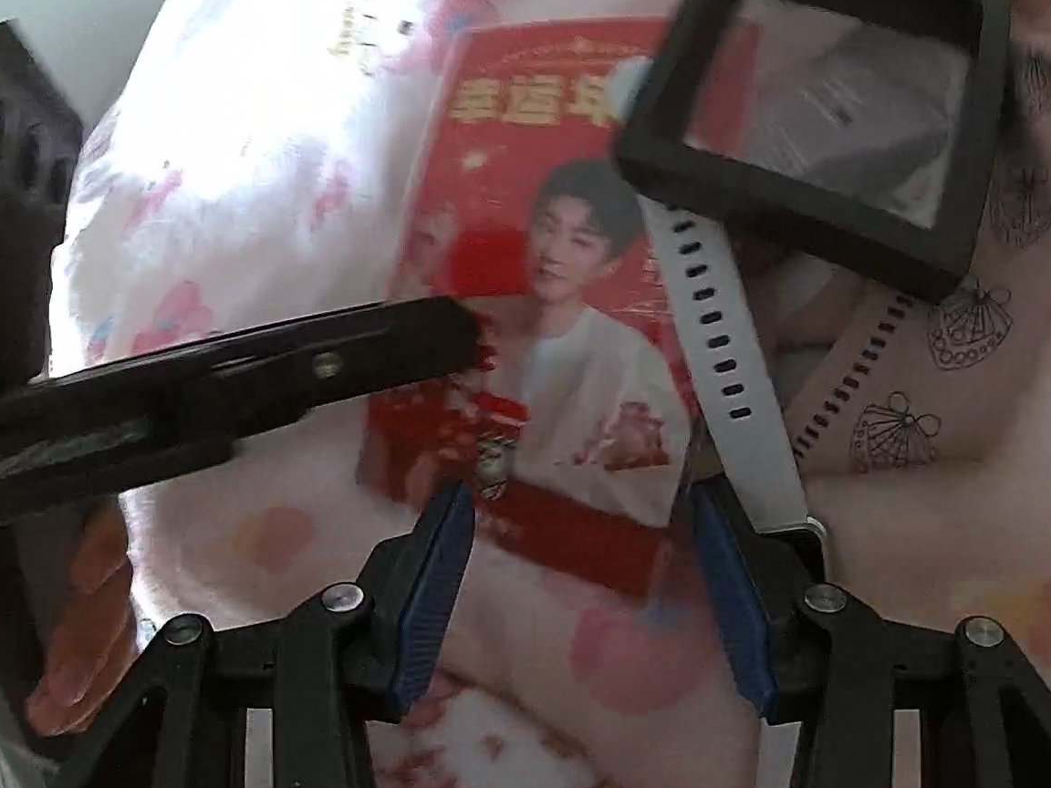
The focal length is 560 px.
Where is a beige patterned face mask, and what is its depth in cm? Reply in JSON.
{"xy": [870, 401], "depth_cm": 9.8}
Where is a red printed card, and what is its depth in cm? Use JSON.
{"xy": [567, 434], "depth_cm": 12.3}
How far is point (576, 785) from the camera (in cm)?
10.5
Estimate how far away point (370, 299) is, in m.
0.171
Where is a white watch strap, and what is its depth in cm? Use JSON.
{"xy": [738, 409], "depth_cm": 10.6}
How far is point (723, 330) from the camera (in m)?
0.110
